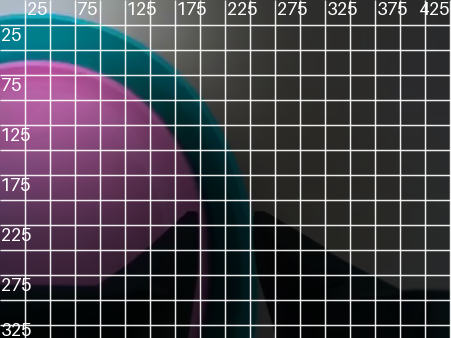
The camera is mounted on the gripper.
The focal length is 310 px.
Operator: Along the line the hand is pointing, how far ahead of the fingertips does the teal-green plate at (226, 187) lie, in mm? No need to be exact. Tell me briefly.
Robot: That'd be 23 millimetres.
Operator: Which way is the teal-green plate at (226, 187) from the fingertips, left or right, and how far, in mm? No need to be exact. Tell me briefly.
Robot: It comes to 3 millimetres to the right.
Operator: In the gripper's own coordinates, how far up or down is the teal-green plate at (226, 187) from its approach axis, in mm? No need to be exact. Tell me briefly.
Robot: Roughly 4 millimetres up.
